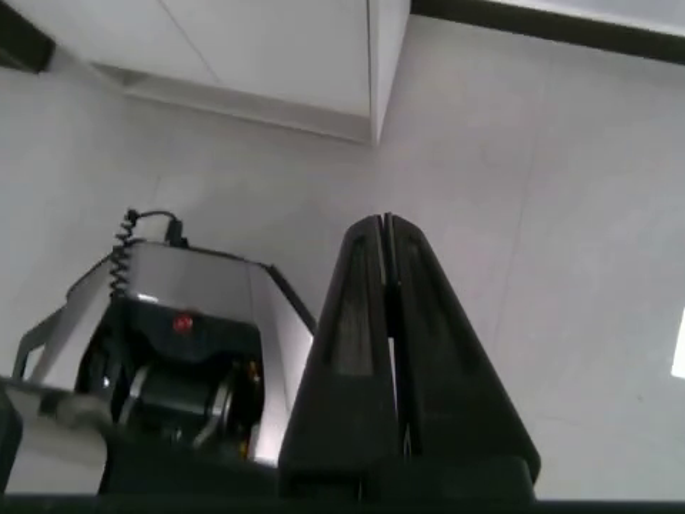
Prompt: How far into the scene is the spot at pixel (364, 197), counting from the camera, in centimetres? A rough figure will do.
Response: Estimated at 88 centimetres.

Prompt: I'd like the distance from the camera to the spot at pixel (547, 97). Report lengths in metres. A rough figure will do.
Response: Roughly 0.86 metres from the viewpoint.

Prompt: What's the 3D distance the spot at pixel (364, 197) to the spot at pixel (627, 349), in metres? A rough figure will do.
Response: About 0.56 metres.

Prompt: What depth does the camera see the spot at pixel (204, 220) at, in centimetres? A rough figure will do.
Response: Looks like 89 centimetres.

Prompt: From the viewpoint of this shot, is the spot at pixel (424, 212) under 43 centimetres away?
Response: no

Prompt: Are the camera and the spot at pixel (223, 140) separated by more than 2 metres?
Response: no

